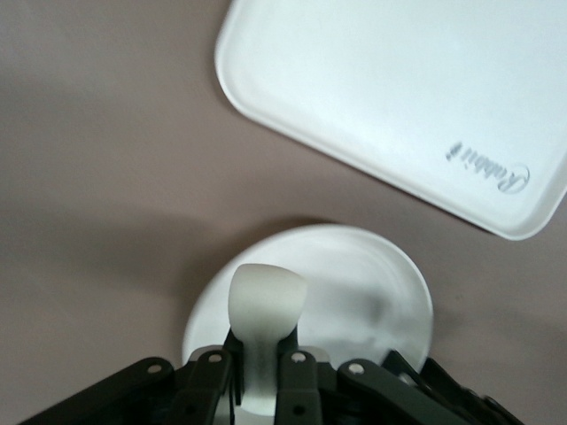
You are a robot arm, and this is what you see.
Which is further off, the small white bun seen at <267, 297> or the round cream plate seen at <372, 293>? Tell me briefly.

My answer is the round cream plate.

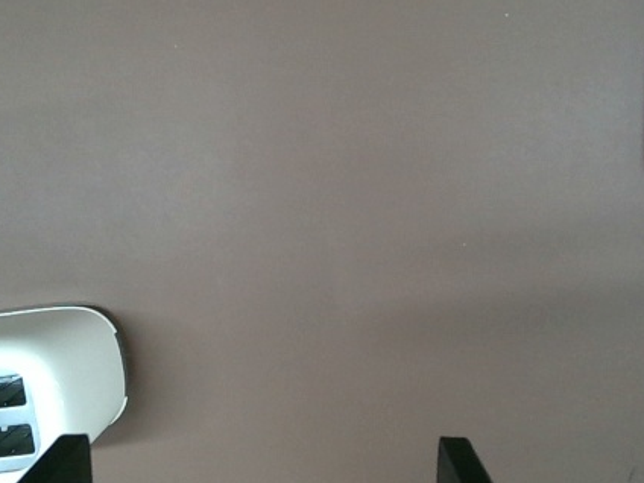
Which is further off, the point at <447, 468> or the point at <342, 129>? Tell me briefly.

My answer is the point at <342, 129>.

